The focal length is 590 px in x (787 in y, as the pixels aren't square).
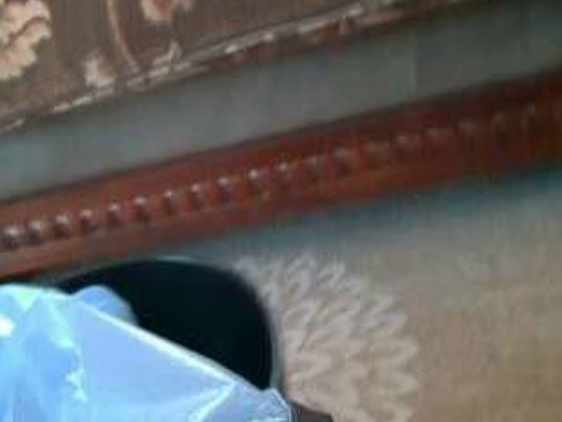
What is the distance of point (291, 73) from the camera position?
29.62 inches

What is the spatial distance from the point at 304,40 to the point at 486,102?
25.1cm

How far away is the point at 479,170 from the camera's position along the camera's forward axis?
30.48 inches

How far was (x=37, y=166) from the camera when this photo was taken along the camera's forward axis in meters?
0.804

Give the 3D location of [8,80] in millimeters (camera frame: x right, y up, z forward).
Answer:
(-319, 114, 676)

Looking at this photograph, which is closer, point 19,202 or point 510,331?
point 510,331

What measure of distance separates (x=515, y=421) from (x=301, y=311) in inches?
11.44

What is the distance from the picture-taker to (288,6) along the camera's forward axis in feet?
2.109

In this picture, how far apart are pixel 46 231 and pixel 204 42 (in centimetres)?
33.9

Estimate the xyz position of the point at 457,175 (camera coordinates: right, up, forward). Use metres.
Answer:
(0.227, 0.034, 0.776)

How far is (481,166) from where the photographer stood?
773 millimetres

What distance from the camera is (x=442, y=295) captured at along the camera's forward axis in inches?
29.02

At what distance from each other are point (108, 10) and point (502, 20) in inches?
18.26

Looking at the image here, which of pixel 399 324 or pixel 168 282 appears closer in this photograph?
pixel 168 282

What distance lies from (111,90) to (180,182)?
14.8cm

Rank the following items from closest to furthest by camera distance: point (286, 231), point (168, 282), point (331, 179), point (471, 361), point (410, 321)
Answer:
point (168, 282), point (471, 361), point (410, 321), point (331, 179), point (286, 231)

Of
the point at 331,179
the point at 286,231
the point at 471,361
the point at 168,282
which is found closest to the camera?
the point at 168,282

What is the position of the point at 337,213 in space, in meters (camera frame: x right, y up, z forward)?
(0.088, -0.004, 0.941)

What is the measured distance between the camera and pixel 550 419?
1.858ft

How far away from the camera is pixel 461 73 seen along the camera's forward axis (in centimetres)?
75.1

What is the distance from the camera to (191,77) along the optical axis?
69.9 cm

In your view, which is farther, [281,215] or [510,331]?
[281,215]

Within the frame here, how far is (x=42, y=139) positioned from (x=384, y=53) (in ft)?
1.507
